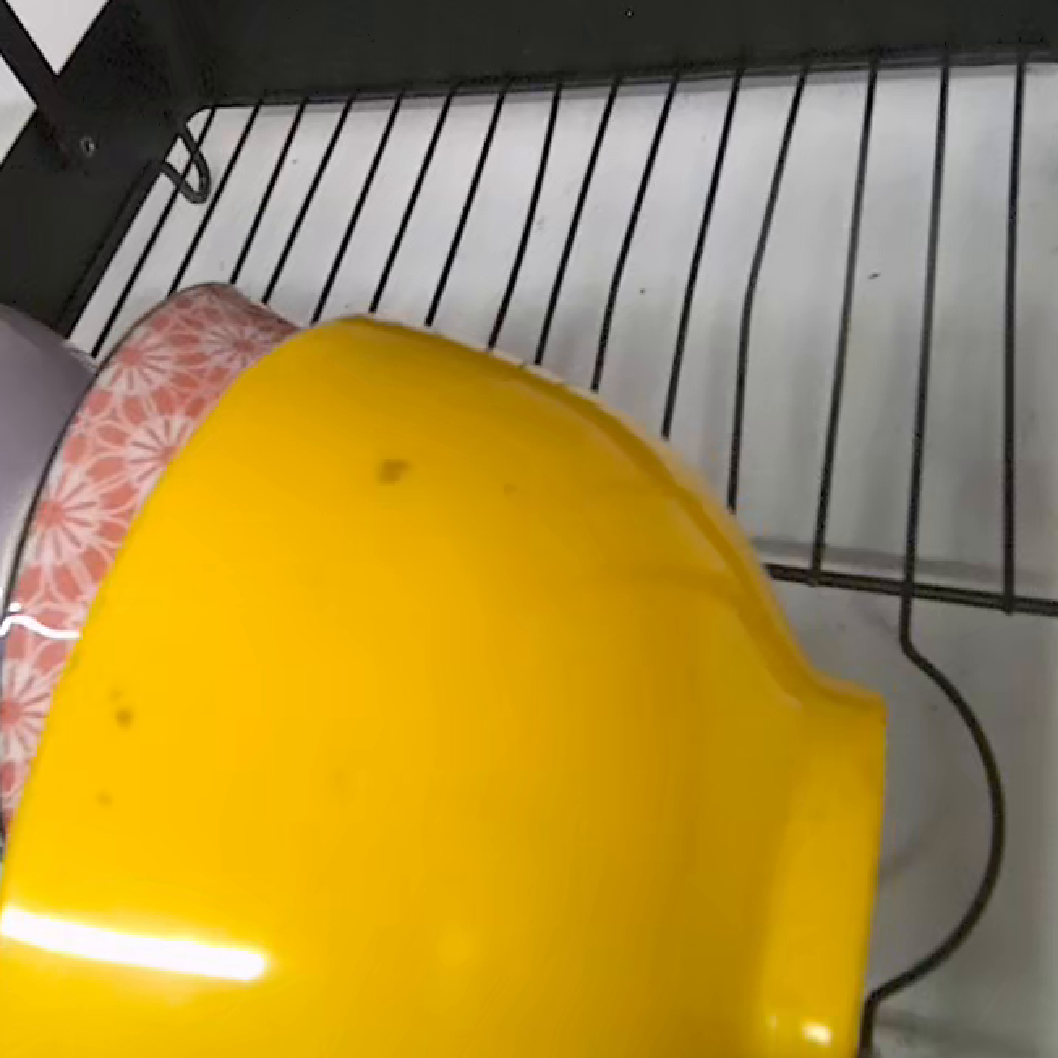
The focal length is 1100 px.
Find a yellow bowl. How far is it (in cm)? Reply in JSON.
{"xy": [436, 791], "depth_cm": 7.4}
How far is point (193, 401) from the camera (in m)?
0.175
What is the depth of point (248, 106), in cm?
37.8
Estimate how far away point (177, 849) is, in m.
0.073
